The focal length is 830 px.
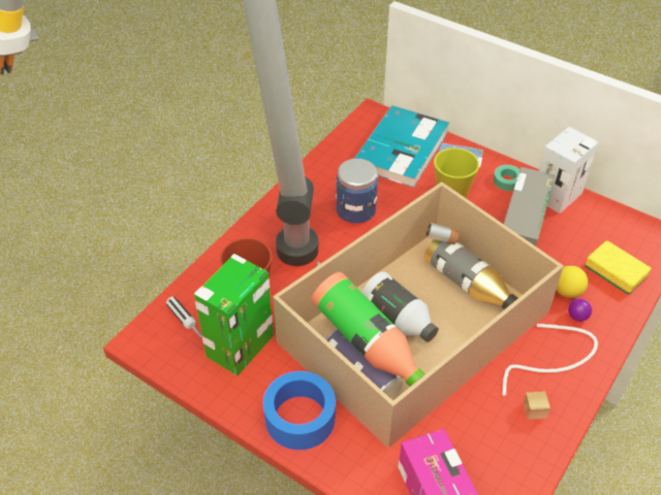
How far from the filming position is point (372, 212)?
1.528 m

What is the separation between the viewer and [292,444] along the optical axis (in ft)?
3.987

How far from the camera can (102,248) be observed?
8.068ft

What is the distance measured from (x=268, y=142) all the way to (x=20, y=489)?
135.3 cm

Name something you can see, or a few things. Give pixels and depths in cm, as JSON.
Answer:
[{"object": "box", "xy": [234, 314], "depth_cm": 120.8}]

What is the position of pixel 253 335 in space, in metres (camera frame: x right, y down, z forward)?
(-0.121, 0.139, 1.295)

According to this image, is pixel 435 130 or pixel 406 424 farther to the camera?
pixel 435 130

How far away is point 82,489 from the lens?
1.944 metres

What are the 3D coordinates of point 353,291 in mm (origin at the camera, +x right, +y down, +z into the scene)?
(35, 67, 1258)

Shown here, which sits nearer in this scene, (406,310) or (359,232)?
(406,310)

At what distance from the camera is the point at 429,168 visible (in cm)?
163.8

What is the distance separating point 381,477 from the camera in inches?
47.10

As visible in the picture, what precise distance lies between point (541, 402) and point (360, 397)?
0.276 m

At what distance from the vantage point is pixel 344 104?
2.916 meters

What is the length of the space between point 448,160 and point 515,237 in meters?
0.274

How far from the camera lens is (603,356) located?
1.339m

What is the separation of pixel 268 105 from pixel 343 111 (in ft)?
5.552

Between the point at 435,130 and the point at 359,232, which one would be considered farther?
the point at 435,130
